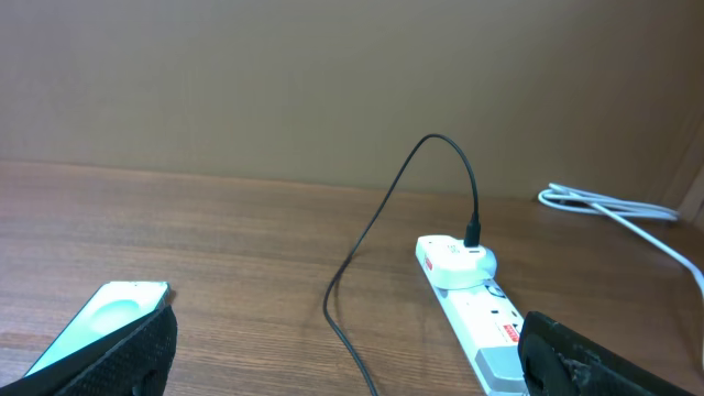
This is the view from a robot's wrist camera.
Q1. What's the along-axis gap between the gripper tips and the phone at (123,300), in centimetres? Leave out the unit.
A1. 19.3

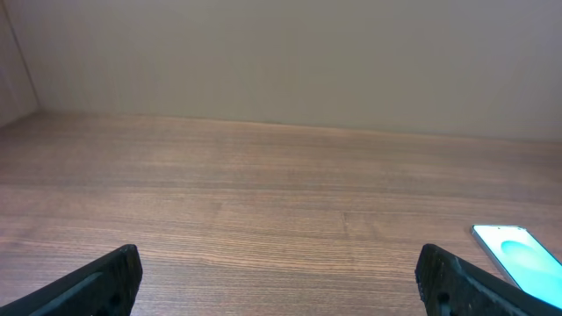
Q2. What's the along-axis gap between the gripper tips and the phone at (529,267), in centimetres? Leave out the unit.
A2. 15.5

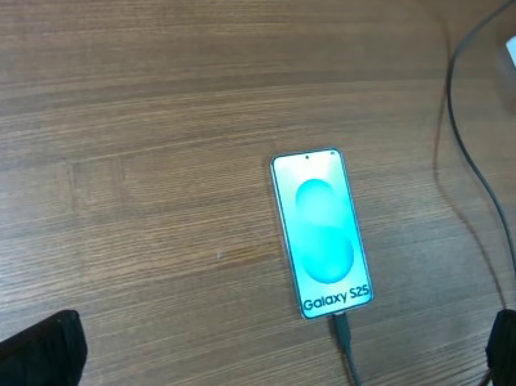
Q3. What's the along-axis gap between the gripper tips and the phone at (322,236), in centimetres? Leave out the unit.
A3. 24.7

